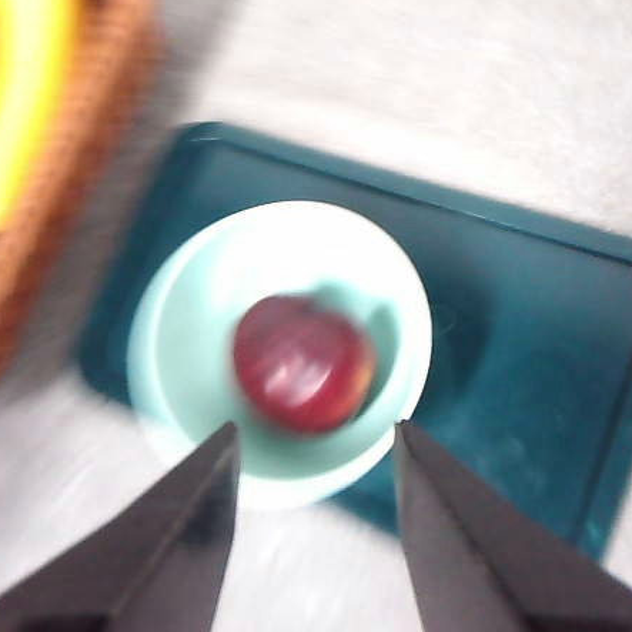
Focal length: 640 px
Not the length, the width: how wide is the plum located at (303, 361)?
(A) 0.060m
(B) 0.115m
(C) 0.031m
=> (A) 0.060m
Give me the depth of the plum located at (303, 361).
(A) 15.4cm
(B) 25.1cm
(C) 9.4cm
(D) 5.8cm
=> (B) 25.1cm
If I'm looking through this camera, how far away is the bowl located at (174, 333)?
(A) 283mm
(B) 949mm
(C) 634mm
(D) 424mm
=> (A) 283mm
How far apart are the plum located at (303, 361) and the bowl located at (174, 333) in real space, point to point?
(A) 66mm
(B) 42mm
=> (A) 66mm
